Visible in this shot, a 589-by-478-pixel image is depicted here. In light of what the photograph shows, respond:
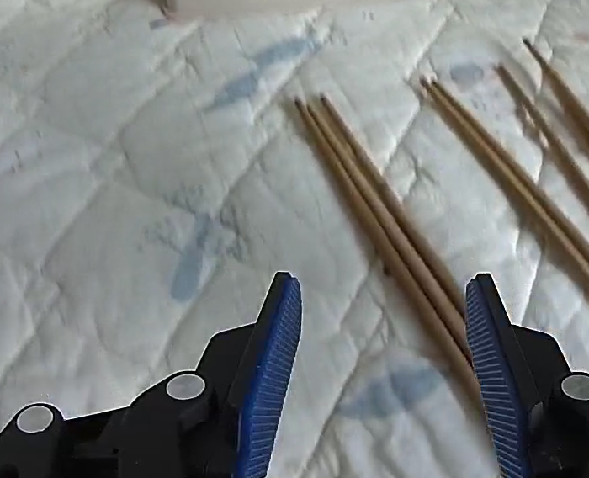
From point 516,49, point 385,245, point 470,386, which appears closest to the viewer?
point 470,386

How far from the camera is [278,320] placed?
111mm

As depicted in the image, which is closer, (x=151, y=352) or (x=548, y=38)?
(x=151, y=352)

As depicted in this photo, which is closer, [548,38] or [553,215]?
[553,215]

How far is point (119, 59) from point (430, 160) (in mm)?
202

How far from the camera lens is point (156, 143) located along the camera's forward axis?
27.2cm

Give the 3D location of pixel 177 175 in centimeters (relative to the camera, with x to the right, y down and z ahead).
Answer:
(-6.1, -3.1, 26.3)

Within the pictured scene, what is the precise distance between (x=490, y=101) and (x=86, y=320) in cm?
25.4

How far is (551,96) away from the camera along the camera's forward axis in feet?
0.96

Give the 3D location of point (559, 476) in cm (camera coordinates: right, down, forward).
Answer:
(3.6, 3.6, 6.2)

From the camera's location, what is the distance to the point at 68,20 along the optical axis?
0.32 m

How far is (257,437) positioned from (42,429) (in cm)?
3.6

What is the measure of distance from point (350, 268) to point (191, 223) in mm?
79

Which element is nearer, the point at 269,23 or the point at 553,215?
the point at 553,215

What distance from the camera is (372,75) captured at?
0.977 feet

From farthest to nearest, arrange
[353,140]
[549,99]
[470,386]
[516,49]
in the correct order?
[516,49], [549,99], [353,140], [470,386]

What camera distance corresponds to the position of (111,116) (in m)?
0.28

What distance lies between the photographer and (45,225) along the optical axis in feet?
0.81

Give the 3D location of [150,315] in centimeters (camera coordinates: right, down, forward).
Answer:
(-6.5, 3.5, 22.7)

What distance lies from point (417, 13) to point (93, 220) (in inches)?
9.87

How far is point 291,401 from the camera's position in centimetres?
21.1

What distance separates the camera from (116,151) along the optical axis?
0.27 meters

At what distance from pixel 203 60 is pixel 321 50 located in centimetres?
7.5
